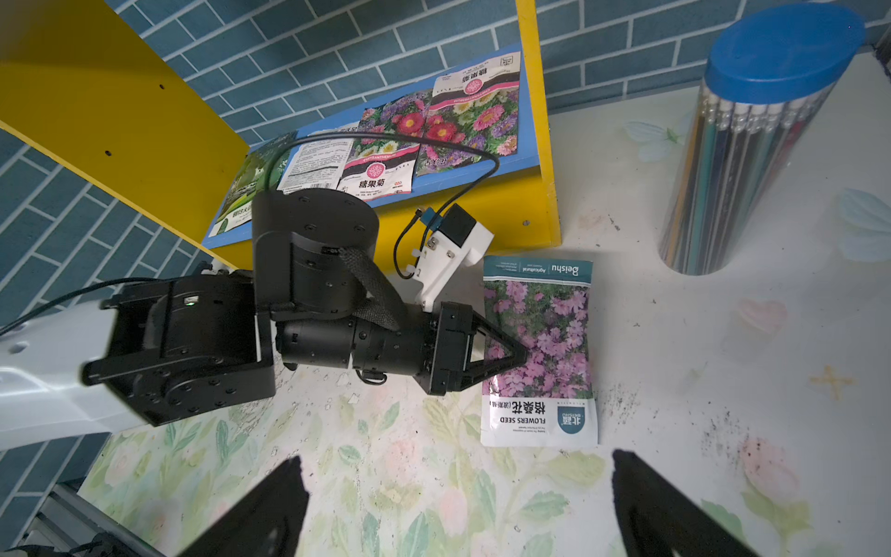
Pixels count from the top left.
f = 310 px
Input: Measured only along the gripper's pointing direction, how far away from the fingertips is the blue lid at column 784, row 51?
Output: 16.3 centimetres
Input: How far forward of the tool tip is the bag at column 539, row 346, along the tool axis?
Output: 18.8 centimetres
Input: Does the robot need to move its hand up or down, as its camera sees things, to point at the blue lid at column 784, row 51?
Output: up
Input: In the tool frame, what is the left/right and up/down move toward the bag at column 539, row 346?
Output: right 8.5 centimetres; down 9.6 centimetres
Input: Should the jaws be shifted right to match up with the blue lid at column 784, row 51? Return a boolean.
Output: true
